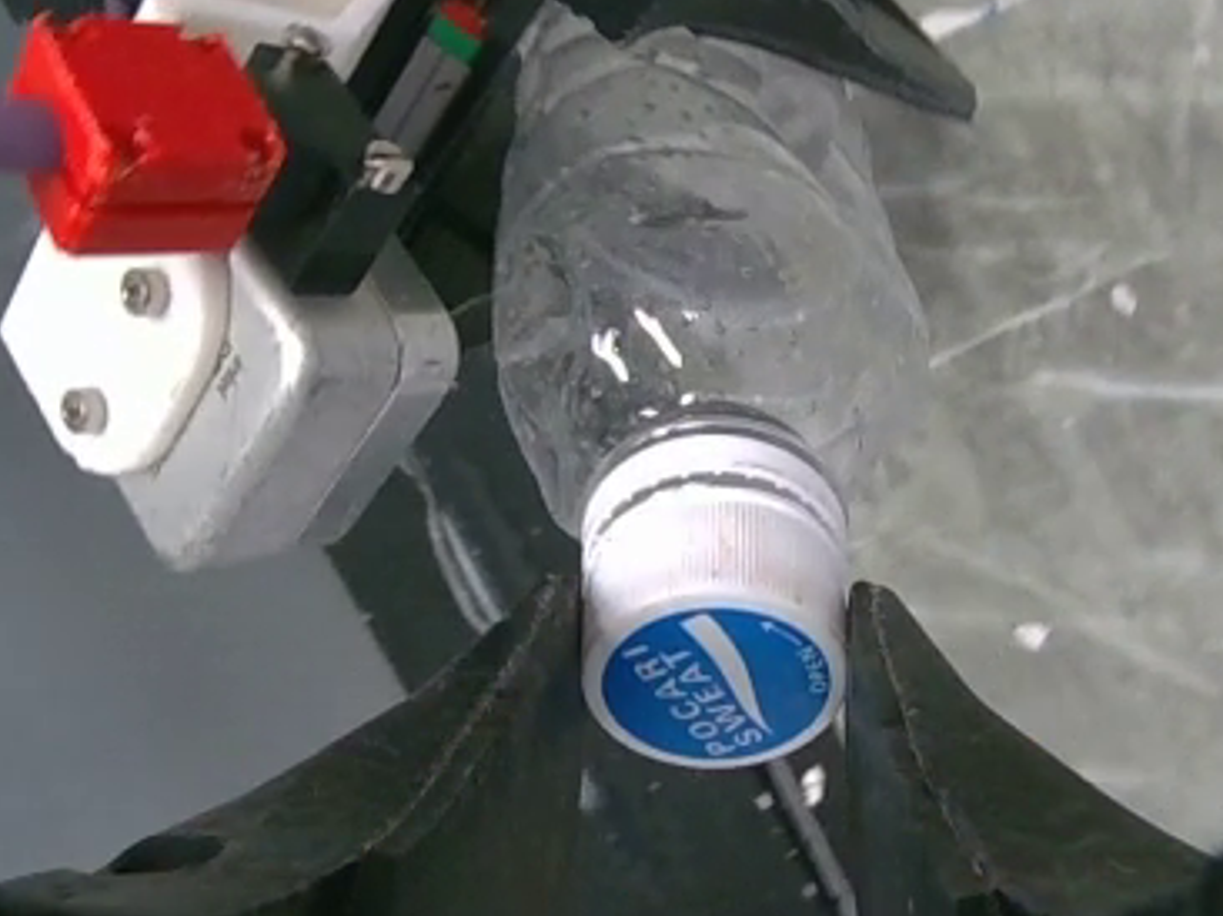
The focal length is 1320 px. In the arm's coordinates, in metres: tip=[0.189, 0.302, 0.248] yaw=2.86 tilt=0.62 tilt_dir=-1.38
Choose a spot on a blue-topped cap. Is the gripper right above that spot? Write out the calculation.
Blue-topped cap: pixel (710, 673)
Where the gripper would land: (712, 616)
Gap right in the image ≈ 0.004 m
Gap up in the image ≈ -0.001 m
Image right, in the arm's axes = (cos(yaw), sin(yaw)) = (cos(2.86), sin(2.86)) = (-0.961, 0.278)
Image up, in the arm's axes = (-sin(yaw), cos(yaw)) = (-0.278, -0.961)
Move = gap right * image right + gap up * image up = 0.004 * (-0.961, 0.278) + (-0.001) * (-0.278, -0.961) = (-0.004, 0.002) m
Target = tip + move = (0.189, 0.302) + (-0.004, 0.002) = (0.185, 0.304) m
Distance to move = sqrt((-0.004)^2 + 0.002^2) = 0.004 m
Lined up (within 0.02 m)? 0.004 < 0.02, so yes
